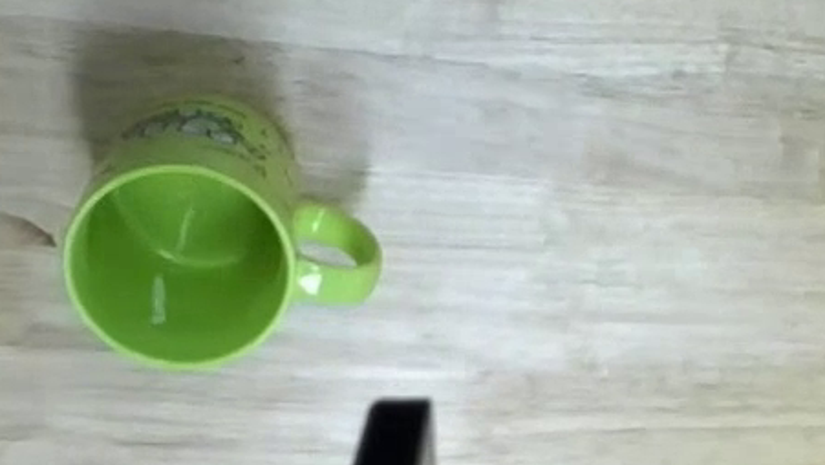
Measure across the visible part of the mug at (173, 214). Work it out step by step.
True size ~ 9.3 cm
Edges: (113, 144), (272, 329)
Size in the image = sqrt((272 - 113)**2 + (329 - 144)**2) = 244 px
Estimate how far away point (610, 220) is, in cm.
63.0
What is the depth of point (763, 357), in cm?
67.6
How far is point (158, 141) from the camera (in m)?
0.512
